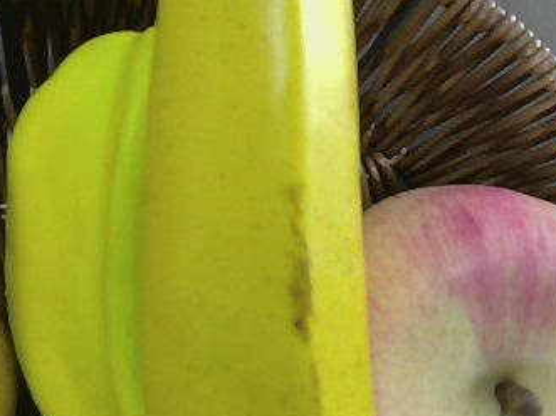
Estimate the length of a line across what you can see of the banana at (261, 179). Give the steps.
Real span ≈ 3.8 cm
Endpoints: (145, 187), (356, 174)
Span in pixels = √((356 − 145)² + (187 − 174)²) = 211 px
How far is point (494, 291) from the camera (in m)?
0.158
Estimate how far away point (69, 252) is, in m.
0.154
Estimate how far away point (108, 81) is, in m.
0.164
